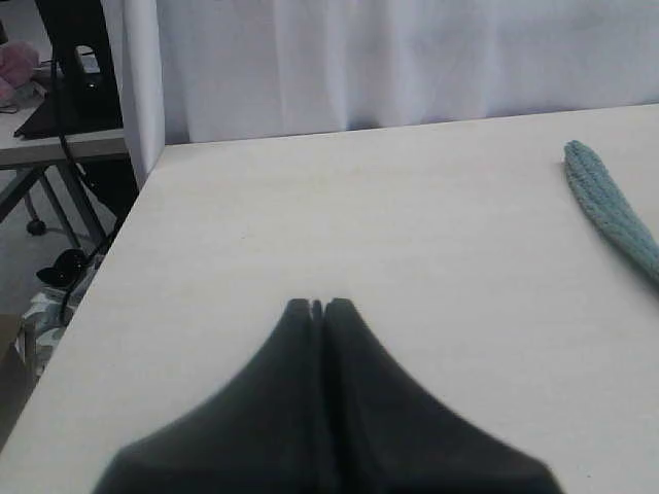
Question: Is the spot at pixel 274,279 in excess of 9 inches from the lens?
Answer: Yes.

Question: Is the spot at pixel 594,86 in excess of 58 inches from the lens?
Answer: No.

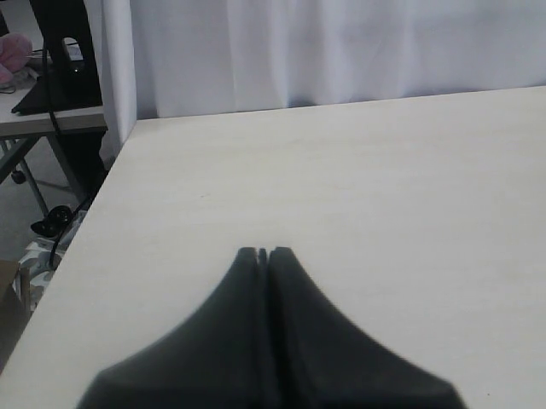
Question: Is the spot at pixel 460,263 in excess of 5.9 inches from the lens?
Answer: Yes.

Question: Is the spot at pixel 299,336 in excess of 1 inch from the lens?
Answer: Yes.

